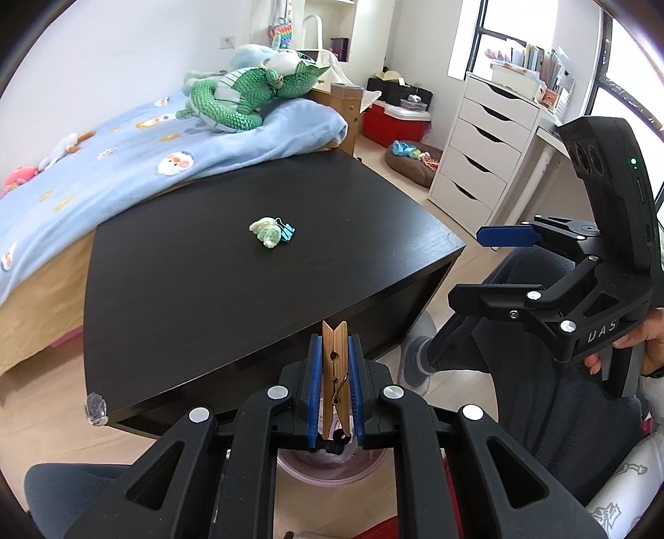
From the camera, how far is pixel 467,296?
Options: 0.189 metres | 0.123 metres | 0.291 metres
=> 0.123 metres
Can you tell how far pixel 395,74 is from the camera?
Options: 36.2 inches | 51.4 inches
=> 51.4 inches
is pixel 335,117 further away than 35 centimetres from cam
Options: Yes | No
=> Yes
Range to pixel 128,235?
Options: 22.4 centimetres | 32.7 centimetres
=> 32.7 centimetres
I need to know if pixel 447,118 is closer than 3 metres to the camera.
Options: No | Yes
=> Yes
